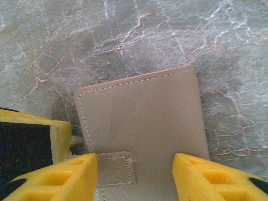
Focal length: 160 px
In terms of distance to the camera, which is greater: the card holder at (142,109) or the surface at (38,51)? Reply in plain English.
The surface at (38,51) lies farther out.
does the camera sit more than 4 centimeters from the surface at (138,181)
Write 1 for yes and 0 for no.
1
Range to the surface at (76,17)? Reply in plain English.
12.2 centimeters or so.
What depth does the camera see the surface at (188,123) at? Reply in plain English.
It's roughly 8.8 centimeters from the lens.
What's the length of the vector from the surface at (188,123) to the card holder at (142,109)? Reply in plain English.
That's roughly 2.6 centimeters.
